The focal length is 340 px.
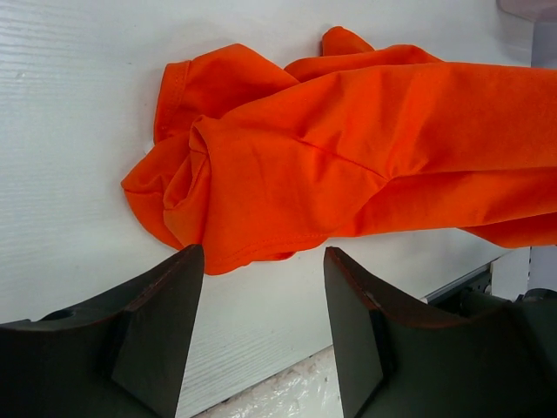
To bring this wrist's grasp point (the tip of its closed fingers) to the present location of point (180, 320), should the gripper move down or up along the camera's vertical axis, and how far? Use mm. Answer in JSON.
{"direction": "down", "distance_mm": 19}

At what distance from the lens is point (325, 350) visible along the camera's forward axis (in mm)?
357

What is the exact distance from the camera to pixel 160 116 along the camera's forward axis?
22.1 cm

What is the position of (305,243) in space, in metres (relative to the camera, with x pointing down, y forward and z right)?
(0.023, 0.265, 0.024)

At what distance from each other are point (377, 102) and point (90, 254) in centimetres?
22.2

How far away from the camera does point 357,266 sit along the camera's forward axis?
0.12 m

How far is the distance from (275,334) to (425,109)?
0.23m

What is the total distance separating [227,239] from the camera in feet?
0.71

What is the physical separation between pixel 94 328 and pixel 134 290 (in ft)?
0.10

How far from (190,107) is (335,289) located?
16.4 centimetres

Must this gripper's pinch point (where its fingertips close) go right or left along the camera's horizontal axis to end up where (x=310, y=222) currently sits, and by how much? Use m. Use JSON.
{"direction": "right", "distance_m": 0.031}

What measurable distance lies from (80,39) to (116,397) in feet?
0.67

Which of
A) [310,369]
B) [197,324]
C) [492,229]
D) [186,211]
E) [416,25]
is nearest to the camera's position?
[186,211]

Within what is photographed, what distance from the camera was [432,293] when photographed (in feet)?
1.56

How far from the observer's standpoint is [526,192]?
0.27 meters

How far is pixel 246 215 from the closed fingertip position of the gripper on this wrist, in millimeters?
74

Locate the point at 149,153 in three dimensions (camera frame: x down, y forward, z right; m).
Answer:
(-0.038, 0.212, -0.079)

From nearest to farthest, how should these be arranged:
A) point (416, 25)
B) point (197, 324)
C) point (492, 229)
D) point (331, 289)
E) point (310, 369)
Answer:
1. point (331, 289)
2. point (197, 324)
3. point (492, 229)
4. point (310, 369)
5. point (416, 25)

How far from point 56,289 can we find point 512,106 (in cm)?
33.0

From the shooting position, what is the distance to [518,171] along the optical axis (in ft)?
0.86

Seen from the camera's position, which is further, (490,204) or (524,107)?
(490,204)

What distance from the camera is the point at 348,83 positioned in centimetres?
24.4

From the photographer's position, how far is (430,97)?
251 mm

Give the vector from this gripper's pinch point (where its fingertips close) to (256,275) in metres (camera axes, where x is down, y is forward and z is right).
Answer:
(0.036, 0.143, -0.011)

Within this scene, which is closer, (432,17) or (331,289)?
(331,289)

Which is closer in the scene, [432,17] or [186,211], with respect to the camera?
[186,211]

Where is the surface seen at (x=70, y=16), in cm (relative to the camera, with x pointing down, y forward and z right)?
(-11.3, 19.2, -11.7)
